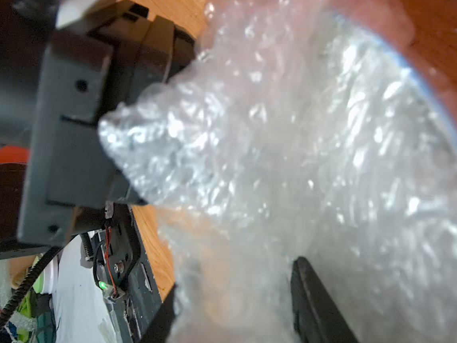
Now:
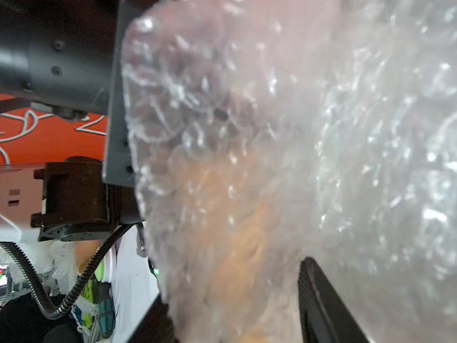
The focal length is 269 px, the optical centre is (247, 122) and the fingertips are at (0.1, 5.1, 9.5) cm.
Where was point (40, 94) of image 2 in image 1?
out of view
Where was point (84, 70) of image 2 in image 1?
[6, 106]
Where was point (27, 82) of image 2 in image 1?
out of view
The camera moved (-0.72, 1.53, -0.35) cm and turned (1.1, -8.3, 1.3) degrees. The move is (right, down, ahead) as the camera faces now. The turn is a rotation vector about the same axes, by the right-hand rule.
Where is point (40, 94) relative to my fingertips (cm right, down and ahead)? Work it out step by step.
Match in image 1: out of view, so can't triangulate
Depth ≈ 10.6 cm
Right of the camera = (x - centre x) * depth / focal length = (40 - 247) * 10.6 / 269 = -8.2 cm
Down from the camera = (y - centre y) * depth / focal length = (94 - 122) * 10.6 / 269 = -1.1 cm
Offset = (right, down, depth) - fingertips = (-8.2, -1.1, 10.6) - (0.1, 5.1, 9.5) = (-8.3, -6.2, 1.1) cm
Is that point where the fingertips would close? no
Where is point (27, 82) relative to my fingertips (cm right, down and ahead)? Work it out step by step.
Match in image 1: out of view, so can't triangulate
Depth ≈ 10.3 cm
Right of the camera ≈ -8.5 cm
Down from the camera ≈ -1.4 cm
Offset = (right, down, depth) - fingertips = (-8.5, -1.4, 10.3) - (0.1, 5.1, 9.5) = (-8.6, -6.5, 0.8) cm
Is that point where the fingertips would close? no
